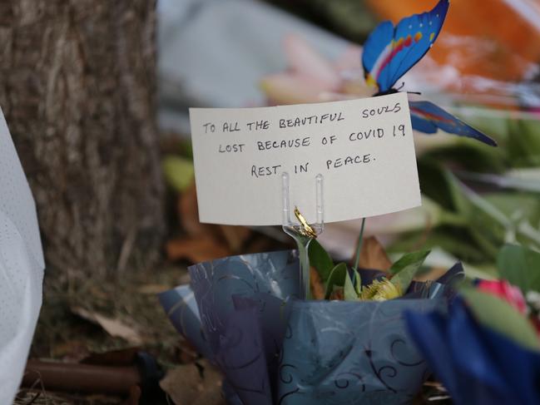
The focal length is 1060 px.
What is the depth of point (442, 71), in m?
0.797
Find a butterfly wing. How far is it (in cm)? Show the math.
Pixel: (442, 121)
Edges: (408, 107), (496, 142)
Size in pixels = sqrt((496 - 408)**2 + (142 - 107)**2) = 95 px
Real size ~ 4.4 cm
Depth = focal length * real size / size in pixels = 1060 * 4.4 / 95 = 49.1 cm
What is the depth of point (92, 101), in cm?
63.9
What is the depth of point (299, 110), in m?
0.479
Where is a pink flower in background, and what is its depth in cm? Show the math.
Pixel: (314, 76)
Edges: (263, 77), (361, 75)
Size in pixels = sqrt((361 - 263)**2 + (77 - 75)**2) = 98 px
Real size ~ 7.7 cm
Depth = focal length * real size / size in pixels = 1060 * 7.7 / 98 = 83.3 cm
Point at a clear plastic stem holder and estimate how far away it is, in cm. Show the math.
Pixel: (301, 230)
Edges: (288, 174), (306, 298)
Size in pixels = sqrt((306 - 288)**2 + (298 - 174)**2) = 125 px
Real size ~ 5.7 cm
Depth = focal length * real size / size in pixels = 1060 * 5.7 / 125 = 48.3 cm
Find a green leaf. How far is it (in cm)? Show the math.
Pixel: (320, 259)
Edges: (312, 240), (327, 279)
Size in pixels = sqrt((327 - 312)**2 + (279 - 240)**2) = 42 px
Real size ~ 2.0 cm
Depth = focal length * real size / size in pixels = 1060 * 2.0 / 42 = 50.5 cm
